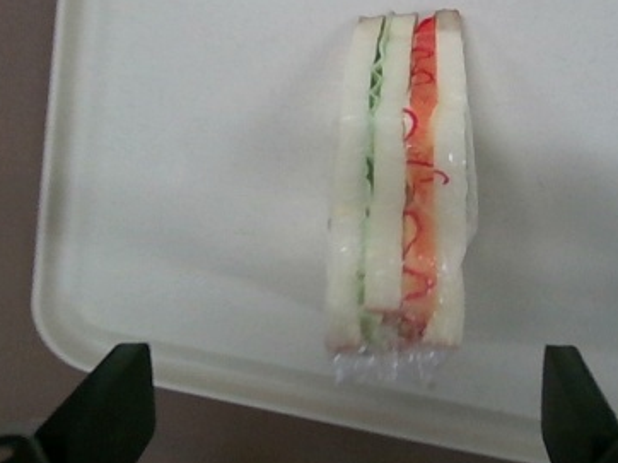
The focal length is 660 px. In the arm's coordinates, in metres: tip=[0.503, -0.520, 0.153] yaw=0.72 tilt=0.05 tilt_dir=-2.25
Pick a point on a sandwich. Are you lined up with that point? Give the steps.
Sandwich: pixel (402, 188)
Going straight down, the gripper lands at: (377, 256)
Gap right in the image ~ 0.009 m
Gap up in the image ~ 0.023 m
Image right, in the arm's axes = (cos(yaw), sin(yaw)) = (cos(0.72), sin(0.72)) = (0.752, 0.659)
Image up, in the arm's axes = (-sin(yaw), cos(yaw)) = (-0.659, 0.752)
Move = gap right * image right + gap up * image up = 0.009 * (0.752, 0.659) + 0.023 * (-0.659, 0.752) = (-0.008, 0.023) m
New position = tip + move = (0.503, -0.520) + (-0.008, 0.023) = (0.495, -0.497) m
Distance to move = sqrt((-0.008)**2 + 0.023**2) = 0.024 m
Lined up (within 0.02 m)? 0.024 >= 0.02, so no
